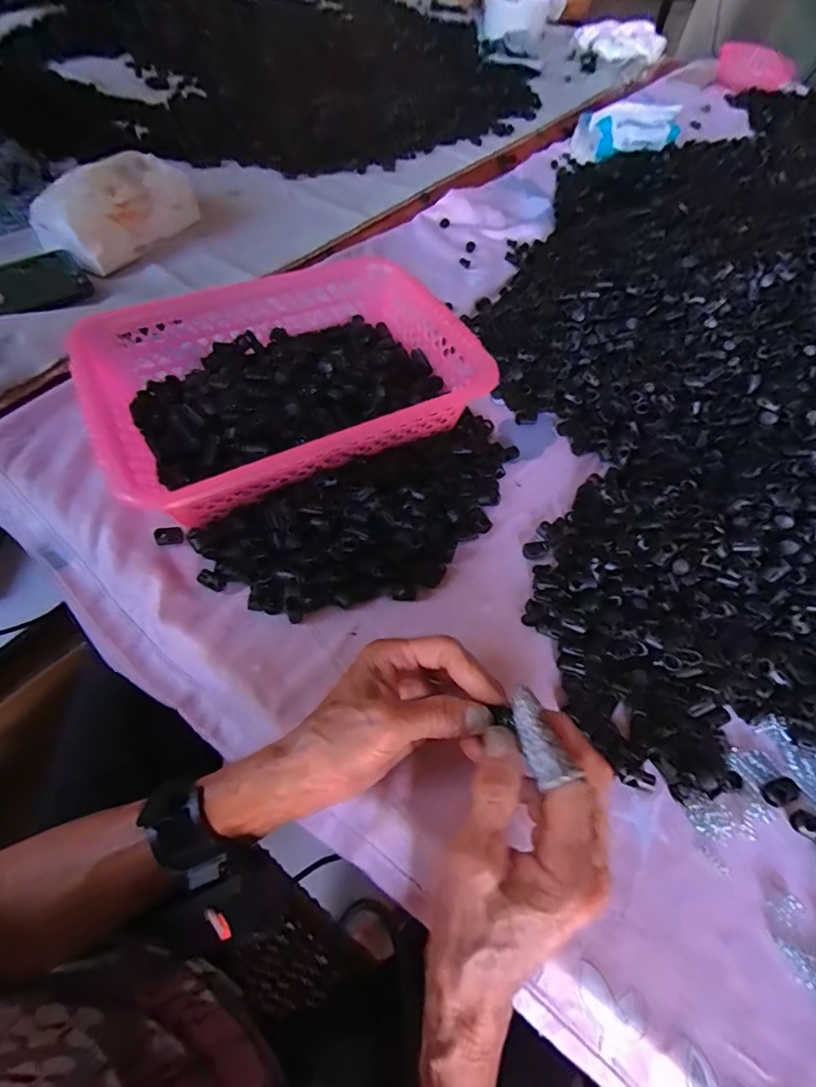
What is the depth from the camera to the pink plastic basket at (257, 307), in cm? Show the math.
Edges: (99, 464), (461, 320)
Real size parallel to the image plane ≈ 34.2 cm
Apparent size = √((461 − 99)² + (464 − 320)²) = 390 px
Focal length ≈ 500 px
Distance = focal length × real size ÷ apparent size = 500 × 34.2 ÷ 390 = 43.8 cm
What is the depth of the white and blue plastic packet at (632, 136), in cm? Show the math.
Edges: (571, 138), (677, 118)
Real size parallel to the image plane ≈ 18.1 cm
Apparent size = √((677 − 571)² + (138 − 118)²) = 108 px
Distance = focal length × real size ÷ apparent size = 500 × 18.1 ÷ 108 = 83.8 cm
